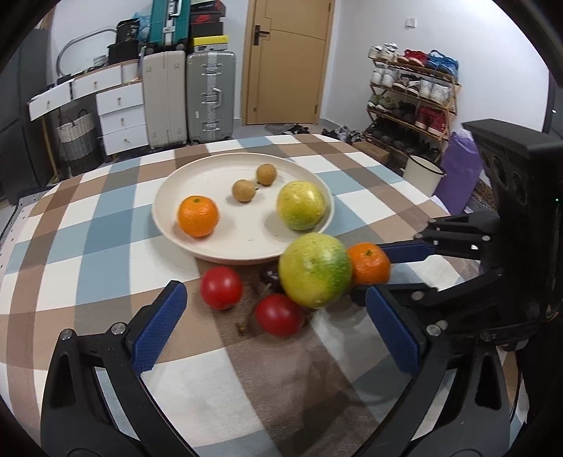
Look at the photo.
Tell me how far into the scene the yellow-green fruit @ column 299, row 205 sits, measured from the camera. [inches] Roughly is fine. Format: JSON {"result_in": 9}
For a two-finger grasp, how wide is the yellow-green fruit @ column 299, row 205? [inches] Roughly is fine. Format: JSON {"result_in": 2}
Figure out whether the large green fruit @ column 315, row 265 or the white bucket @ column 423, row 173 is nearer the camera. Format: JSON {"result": "large green fruit"}
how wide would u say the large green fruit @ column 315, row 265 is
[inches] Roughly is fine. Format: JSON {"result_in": 2}
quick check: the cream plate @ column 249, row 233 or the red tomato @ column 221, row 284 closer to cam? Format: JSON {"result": "red tomato"}
